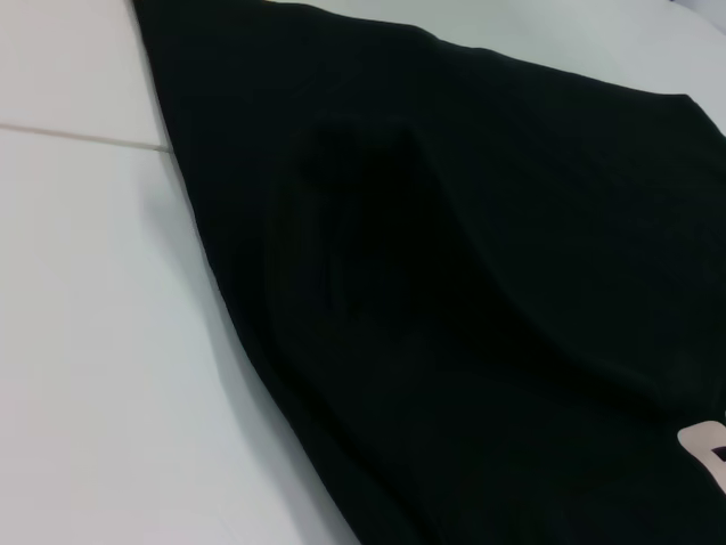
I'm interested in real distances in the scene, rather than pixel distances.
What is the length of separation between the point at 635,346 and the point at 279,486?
0.193 m

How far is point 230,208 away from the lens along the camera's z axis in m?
0.290

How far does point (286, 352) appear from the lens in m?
0.239

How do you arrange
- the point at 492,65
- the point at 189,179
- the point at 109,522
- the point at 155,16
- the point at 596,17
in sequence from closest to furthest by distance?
the point at 109,522 → the point at 189,179 → the point at 155,16 → the point at 492,65 → the point at 596,17

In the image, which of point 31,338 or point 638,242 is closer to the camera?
point 31,338

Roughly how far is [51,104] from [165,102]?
0.052 metres

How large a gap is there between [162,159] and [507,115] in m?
0.255

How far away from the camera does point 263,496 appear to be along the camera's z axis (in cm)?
20.2

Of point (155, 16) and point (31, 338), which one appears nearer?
point (31, 338)

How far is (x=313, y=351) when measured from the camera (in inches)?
9.49

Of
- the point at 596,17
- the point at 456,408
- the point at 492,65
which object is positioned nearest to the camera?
the point at 456,408

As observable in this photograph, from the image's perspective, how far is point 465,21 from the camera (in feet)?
1.962

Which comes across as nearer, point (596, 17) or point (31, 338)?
point (31, 338)

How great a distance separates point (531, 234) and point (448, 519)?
197 mm

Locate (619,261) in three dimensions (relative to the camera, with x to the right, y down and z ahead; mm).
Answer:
(140, -6, 385)

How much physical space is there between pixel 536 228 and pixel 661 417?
12.6 centimetres

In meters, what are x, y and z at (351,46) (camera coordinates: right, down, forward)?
(-0.008, -0.149, 0.458)

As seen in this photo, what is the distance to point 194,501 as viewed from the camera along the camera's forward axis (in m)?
0.193

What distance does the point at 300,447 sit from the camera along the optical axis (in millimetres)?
219

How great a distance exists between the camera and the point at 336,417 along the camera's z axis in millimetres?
227

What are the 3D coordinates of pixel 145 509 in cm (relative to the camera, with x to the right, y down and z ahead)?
(-5.8, 6.3, 18.6)

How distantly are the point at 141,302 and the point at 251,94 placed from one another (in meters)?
0.166

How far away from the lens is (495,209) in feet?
1.228
